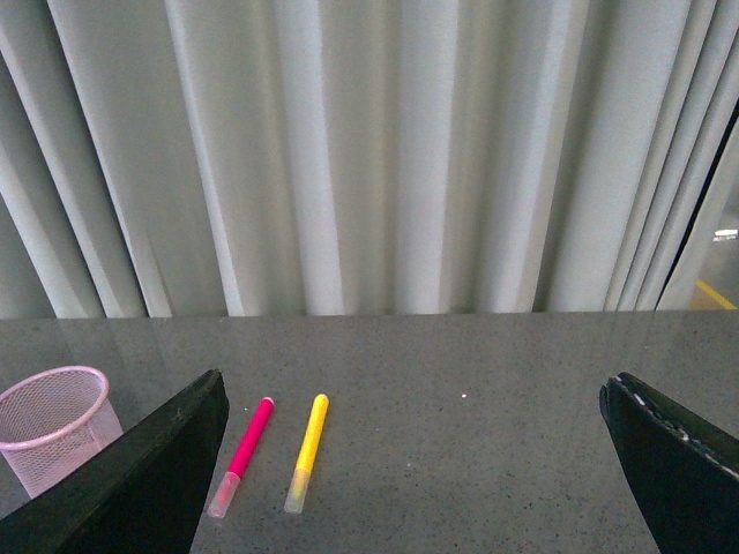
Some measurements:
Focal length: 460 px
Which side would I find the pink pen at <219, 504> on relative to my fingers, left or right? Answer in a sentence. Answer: Relative to the end effector, the pink pen at <219, 504> falls on the left.
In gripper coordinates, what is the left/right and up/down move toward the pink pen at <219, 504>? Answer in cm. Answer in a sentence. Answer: The in-plane displacement from the gripper axis to the pink pen at <219, 504> amounts to 13.6cm left and 28.9cm down.
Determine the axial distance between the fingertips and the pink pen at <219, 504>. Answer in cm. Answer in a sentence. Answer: Projected onto the approach axis, the distance from the fingertips to the pink pen at <219, 504> comes to 16.5cm.
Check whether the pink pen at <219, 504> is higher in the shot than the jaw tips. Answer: No.
